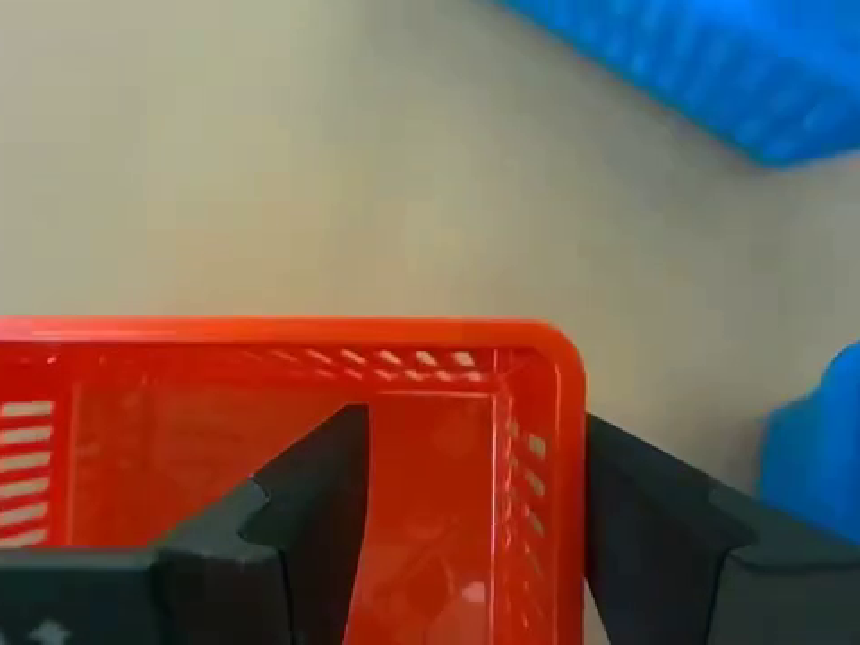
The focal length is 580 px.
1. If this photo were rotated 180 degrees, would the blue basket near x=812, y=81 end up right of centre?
No.
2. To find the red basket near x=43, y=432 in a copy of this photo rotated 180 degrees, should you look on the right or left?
Right.
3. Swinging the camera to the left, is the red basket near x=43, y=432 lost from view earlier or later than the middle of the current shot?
Later.
